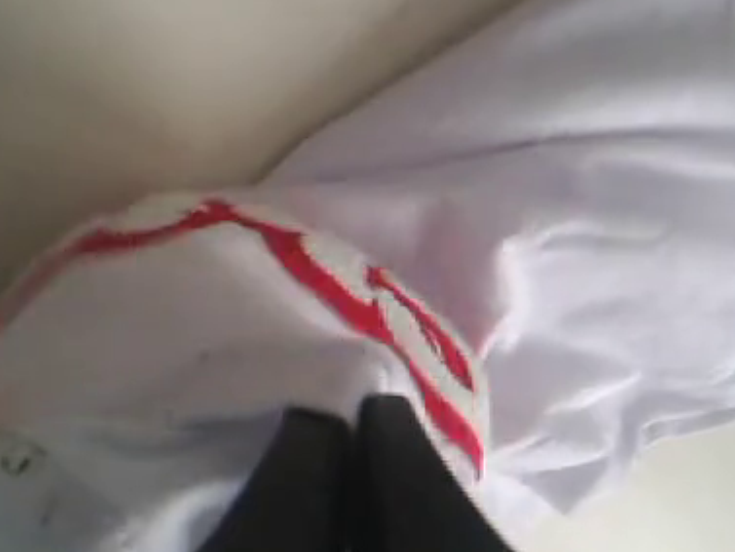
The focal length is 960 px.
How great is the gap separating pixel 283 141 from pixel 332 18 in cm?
4.8

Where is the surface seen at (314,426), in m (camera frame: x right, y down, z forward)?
(-0.006, 0.016, 0.106)

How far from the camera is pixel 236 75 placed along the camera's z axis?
323 mm

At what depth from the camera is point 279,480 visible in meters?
0.095

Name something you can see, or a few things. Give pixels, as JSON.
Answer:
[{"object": "red-edged letters", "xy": [396, 326]}]

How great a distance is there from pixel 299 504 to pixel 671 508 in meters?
0.377

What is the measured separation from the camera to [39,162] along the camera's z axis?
0.968ft

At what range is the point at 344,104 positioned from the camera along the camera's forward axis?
13.57 inches

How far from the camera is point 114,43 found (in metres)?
0.299

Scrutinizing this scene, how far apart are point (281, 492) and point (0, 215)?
22.9cm

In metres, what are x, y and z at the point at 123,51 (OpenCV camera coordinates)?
(-0.078, -0.072, 0.301)

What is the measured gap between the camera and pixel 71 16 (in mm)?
290

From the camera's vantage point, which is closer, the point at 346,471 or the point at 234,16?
the point at 346,471

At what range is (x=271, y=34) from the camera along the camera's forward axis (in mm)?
328

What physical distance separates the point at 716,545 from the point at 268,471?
0.401 metres

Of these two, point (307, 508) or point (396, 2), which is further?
point (396, 2)

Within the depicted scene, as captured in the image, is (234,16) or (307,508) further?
(234,16)

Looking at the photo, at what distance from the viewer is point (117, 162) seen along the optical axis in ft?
1.001
